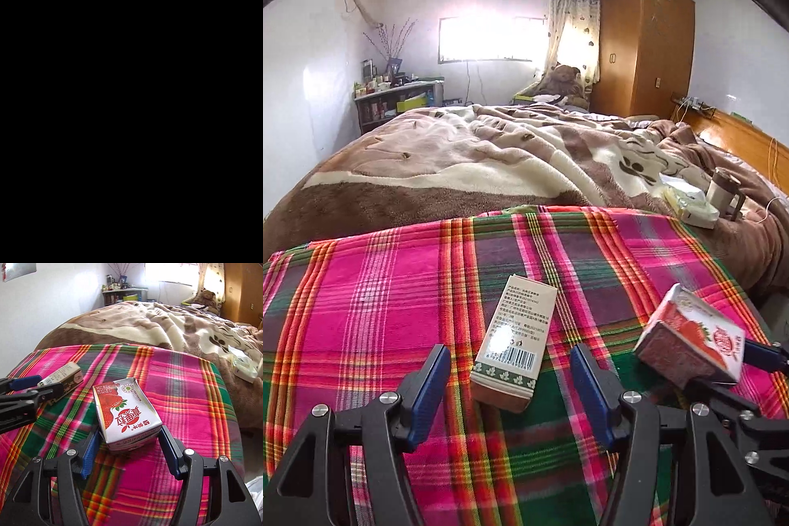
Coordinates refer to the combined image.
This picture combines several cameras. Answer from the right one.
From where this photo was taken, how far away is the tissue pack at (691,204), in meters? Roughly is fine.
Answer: about 0.43 m
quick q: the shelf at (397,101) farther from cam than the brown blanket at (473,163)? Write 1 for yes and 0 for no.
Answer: 1
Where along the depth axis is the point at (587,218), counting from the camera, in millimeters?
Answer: about 245 mm
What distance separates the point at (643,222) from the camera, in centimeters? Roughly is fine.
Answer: about 27 cm
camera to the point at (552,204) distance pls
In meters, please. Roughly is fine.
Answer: about 0.41 m
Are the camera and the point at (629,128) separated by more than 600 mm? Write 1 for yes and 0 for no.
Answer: 1
